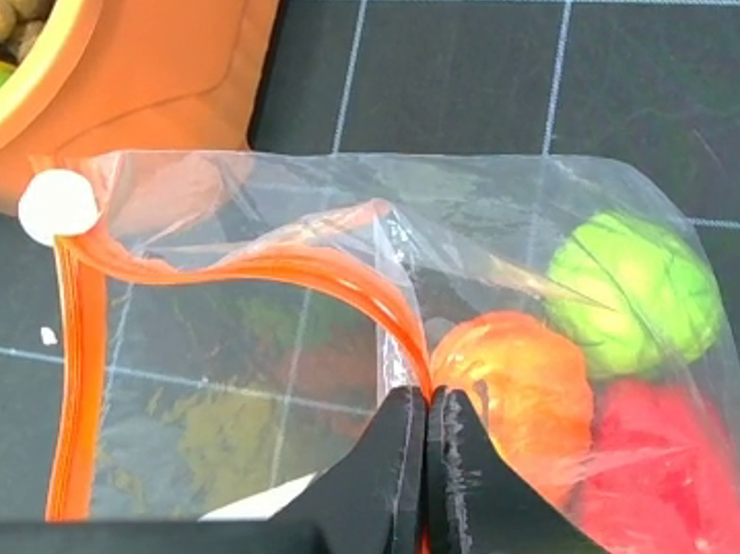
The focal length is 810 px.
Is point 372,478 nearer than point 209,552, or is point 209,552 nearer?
point 209,552

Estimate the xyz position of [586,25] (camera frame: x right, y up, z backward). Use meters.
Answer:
(0.107, 0.123, -0.394)

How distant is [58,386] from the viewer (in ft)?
1.489

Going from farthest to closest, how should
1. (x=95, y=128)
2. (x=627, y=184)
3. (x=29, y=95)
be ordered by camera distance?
1. (x=627, y=184)
2. (x=95, y=128)
3. (x=29, y=95)

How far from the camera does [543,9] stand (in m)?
0.403

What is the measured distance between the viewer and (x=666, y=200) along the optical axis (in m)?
0.362

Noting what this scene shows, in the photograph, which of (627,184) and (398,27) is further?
(398,27)

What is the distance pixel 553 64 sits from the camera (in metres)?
0.395

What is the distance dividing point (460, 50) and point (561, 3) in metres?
0.055

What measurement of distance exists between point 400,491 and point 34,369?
1.357 ft

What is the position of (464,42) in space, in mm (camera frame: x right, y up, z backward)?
(49, 119, -414)

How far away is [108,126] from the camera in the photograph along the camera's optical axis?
0.327 meters

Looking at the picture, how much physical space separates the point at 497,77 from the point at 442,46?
1.39 inches

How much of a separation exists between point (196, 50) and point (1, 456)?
253 millimetres

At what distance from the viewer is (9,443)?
457 mm

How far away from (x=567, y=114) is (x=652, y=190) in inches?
2.23

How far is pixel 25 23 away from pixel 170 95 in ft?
0.468

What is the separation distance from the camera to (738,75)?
1.193 feet

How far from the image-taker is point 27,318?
0.470 m

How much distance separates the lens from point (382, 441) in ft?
0.369

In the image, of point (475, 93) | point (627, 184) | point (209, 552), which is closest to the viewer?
point (209, 552)

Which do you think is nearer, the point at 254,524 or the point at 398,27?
the point at 254,524

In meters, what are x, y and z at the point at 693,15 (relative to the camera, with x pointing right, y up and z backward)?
(0.154, 0.125, -0.377)
